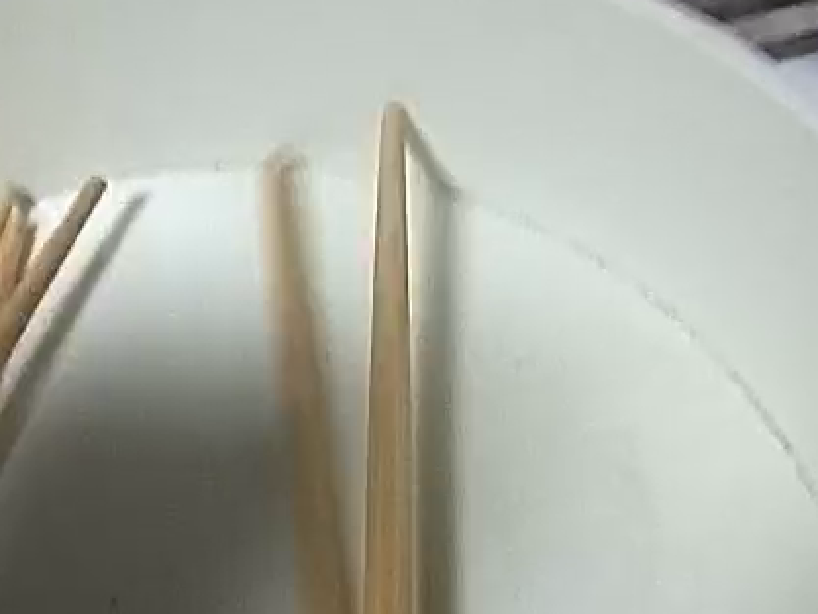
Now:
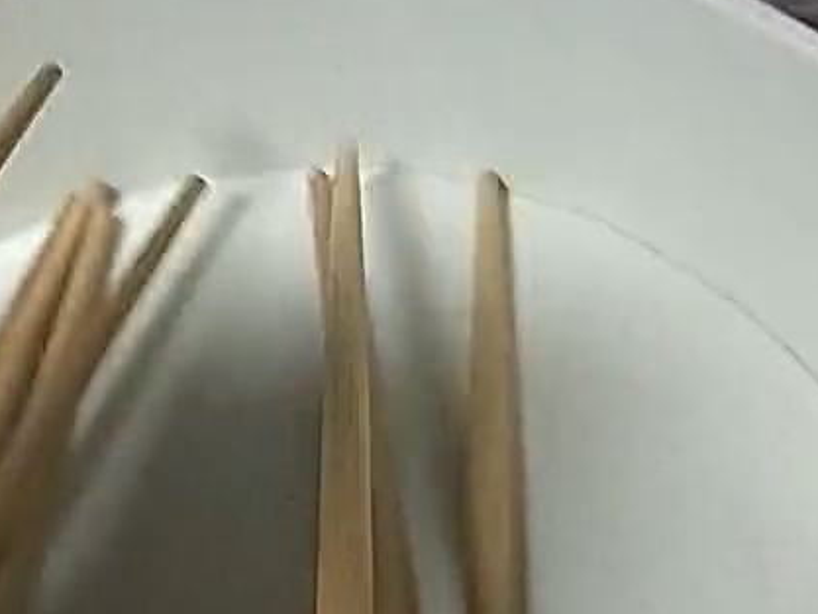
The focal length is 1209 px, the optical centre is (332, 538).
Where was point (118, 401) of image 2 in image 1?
[28, 397]
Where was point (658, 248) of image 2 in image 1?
[542, 225]
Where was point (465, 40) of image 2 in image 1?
[355, 37]
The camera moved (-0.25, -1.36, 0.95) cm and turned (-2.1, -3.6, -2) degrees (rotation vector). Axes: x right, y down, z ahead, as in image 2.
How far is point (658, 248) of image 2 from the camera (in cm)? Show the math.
Match in image 1: (542, 225)
Lens distortion: too large to triangulate
Depth by eye ≈ 20.7 cm
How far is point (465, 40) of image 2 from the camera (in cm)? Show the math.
Match in image 1: (355, 37)
Lens distortion: too large to triangulate
Depth by eye ≈ 20.1 cm
